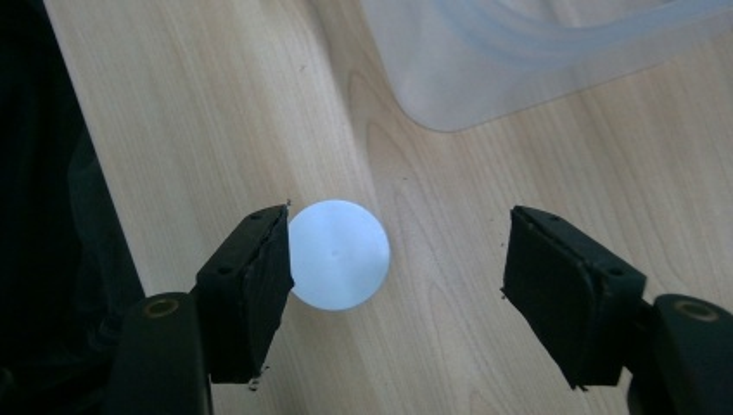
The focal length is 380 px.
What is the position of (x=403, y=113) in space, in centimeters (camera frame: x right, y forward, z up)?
(2.0, 19.5, 4.9)

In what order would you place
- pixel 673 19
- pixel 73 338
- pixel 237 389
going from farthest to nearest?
pixel 73 338
pixel 237 389
pixel 673 19

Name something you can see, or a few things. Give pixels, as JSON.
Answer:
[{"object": "small white-capped bottle", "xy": [337, 253]}]

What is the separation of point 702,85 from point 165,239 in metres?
0.302

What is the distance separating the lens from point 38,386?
0.291m

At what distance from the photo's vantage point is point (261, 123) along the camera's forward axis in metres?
0.189

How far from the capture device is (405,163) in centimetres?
19.3

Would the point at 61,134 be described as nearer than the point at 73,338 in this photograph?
Yes

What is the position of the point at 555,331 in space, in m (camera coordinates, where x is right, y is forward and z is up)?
(0.041, 0.080, -0.026)

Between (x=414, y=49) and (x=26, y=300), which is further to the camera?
(x=26, y=300)

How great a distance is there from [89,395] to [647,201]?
41.8 cm

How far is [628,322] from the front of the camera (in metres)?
0.068

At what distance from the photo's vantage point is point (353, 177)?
0.191 metres

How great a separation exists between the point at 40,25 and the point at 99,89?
0.109 metres

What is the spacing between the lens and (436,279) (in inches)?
7.50

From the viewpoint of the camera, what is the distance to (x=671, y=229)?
8.01 inches

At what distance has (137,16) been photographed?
0.188 m

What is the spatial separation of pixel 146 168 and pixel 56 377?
0.231 m
